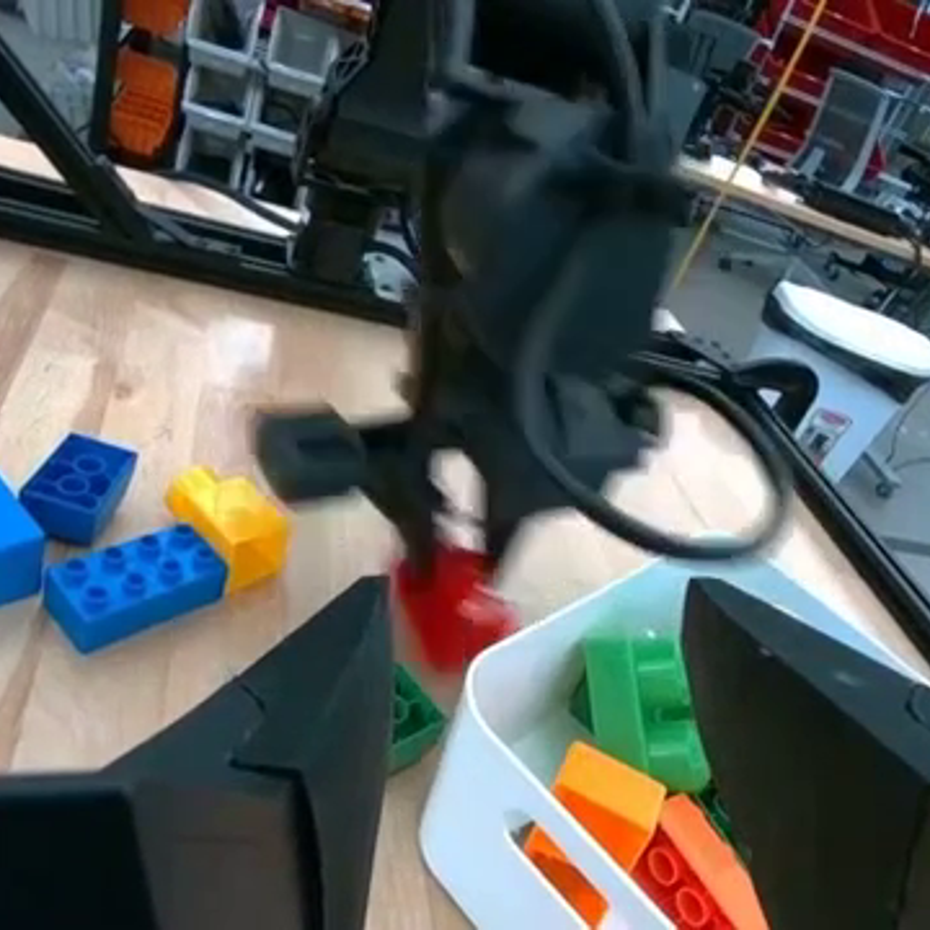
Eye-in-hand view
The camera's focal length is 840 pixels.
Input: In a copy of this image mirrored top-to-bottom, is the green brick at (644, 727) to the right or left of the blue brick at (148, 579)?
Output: right
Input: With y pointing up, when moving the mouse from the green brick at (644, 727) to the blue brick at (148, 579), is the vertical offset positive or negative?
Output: positive
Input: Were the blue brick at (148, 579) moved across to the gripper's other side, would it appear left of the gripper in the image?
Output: no
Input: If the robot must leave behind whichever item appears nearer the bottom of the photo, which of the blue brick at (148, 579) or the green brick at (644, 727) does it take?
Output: the blue brick
